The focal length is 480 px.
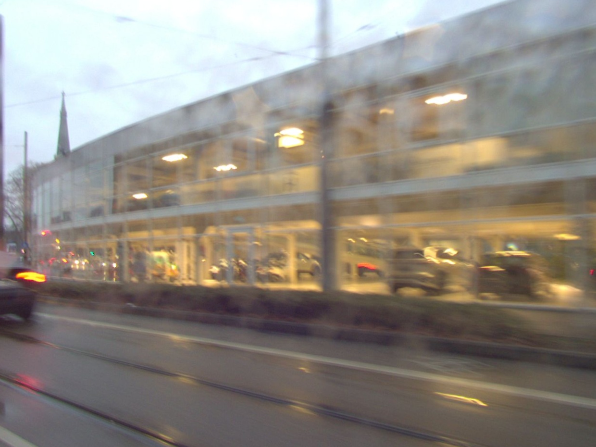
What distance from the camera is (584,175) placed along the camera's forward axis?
11037 mm

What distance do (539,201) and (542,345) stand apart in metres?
5.98

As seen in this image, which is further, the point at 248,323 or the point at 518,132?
the point at 518,132

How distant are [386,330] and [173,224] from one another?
46.1 feet

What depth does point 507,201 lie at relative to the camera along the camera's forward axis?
12933 millimetres

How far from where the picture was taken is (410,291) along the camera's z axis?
15815 mm

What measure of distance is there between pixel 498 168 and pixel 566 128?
1.53 metres

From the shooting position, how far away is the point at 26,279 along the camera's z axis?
868cm

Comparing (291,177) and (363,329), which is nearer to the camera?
(363,329)

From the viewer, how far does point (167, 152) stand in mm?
21119

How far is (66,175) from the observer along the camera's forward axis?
26.2m

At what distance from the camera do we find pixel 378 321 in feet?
28.6

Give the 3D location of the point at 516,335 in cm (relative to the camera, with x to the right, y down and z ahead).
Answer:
(322, 163, 750)

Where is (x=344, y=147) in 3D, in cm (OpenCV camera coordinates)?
(146, -236, 1583)

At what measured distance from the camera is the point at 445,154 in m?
12.7

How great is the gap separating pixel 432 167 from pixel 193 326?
7.23 metres

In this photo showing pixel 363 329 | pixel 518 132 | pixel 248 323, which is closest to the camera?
pixel 363 329

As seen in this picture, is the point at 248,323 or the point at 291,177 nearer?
the point at 248,323

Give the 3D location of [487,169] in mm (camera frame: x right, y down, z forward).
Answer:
(4507, -1235, 12218)

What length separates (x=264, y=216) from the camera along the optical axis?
56.8ft

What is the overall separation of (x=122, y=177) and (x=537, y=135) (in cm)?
1883

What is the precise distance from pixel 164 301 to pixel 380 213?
6923 mm

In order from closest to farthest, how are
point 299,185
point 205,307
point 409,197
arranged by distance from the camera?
point 205,307 → point 409,197 → point 299,185
